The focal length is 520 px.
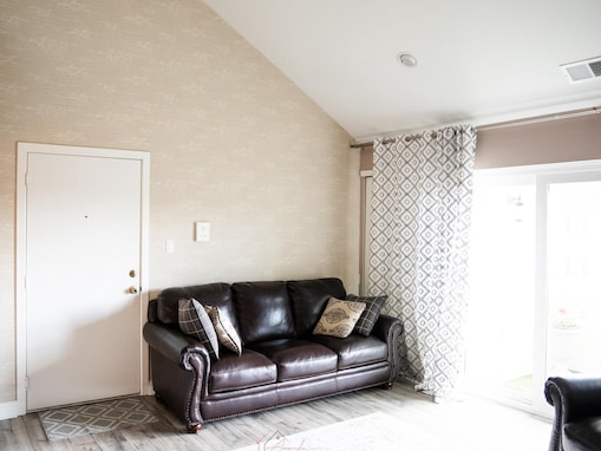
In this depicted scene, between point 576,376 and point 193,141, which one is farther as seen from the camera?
point 193,141

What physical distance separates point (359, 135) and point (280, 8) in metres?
1.76

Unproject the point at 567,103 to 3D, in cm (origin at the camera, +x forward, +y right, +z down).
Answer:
(380, 194, -89)

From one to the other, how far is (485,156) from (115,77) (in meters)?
3.14

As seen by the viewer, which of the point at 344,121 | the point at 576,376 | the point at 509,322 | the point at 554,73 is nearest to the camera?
the point at 576,376

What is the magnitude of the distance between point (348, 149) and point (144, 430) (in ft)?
11.4

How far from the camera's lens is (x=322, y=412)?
4063mm

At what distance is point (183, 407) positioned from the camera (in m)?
3.62

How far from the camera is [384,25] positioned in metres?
3.86

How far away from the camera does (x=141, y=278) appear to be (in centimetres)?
434

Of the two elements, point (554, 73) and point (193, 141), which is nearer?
point (554, 73)

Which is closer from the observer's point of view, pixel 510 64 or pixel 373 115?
pixel 510 64

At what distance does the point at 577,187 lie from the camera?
392 cm

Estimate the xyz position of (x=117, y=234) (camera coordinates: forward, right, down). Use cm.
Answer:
(422, -150, 7)

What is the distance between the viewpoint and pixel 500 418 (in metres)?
3.99

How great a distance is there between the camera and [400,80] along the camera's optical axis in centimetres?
440

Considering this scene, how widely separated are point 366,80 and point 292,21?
2.75ft

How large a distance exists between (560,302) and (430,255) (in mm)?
1087

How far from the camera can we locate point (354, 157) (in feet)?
18.6

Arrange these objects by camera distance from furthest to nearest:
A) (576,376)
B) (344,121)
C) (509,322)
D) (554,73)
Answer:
(344,121), (509,322), (554,73), (576,376)

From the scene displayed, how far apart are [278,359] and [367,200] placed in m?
2.22

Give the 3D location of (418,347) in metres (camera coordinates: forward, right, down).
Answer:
(4.77, 1.08, 1.12)

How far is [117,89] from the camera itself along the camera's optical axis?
13.8 feet
